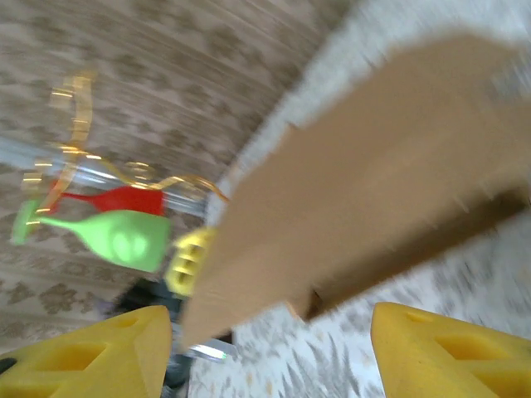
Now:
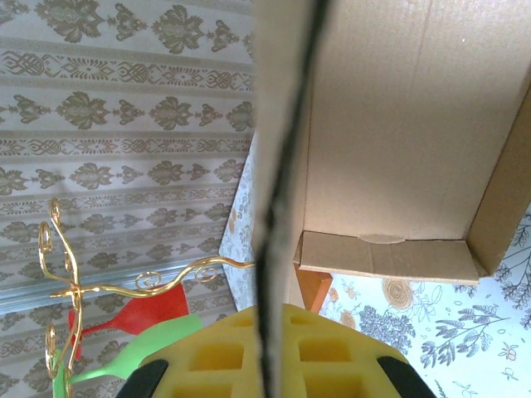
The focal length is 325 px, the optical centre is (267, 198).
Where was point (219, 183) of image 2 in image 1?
[236, 130]
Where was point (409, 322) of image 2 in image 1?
hidden
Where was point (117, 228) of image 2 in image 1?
[129, 129]
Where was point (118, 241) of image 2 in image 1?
[124, 142]
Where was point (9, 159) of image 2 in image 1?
[63, 17]
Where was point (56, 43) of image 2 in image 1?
out of view
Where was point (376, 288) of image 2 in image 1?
hidden
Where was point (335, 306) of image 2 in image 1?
hidden
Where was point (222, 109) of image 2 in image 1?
[268, 60]
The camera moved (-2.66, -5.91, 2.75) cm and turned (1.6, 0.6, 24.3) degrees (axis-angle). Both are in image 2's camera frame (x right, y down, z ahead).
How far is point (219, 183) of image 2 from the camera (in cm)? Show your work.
Match in image 1: (236, 130)
Lens distortion: small
Without the rotation = (236, 130) rotated by (-1.6, -0.6, -24.3) degrees = (210, 158)
Disparity in y = 158 - 183 = -25 px
Pixels from centre = 158 - 198 = -40 px
Depth = (focal length × move down - pixels from centre × move ahead) / disparity = (325 × (-5.91) - (-40) × 2.75) / (-25) = (-1920.75 - (-110)) / (-25) = -1810.75 / (-25) = 72.4 cm
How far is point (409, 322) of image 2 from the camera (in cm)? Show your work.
Match in image 1: hidden, so can't triangulate
Depth ≈ 33.4 cm
